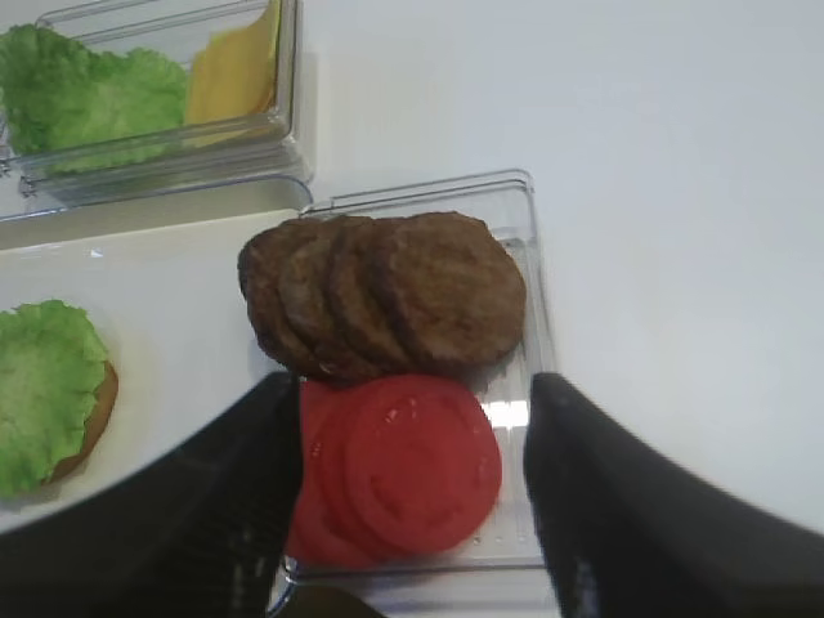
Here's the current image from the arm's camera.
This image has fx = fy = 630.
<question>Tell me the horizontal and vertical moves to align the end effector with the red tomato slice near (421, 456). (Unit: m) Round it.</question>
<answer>0.00 to the right, 0.11 down</answer>
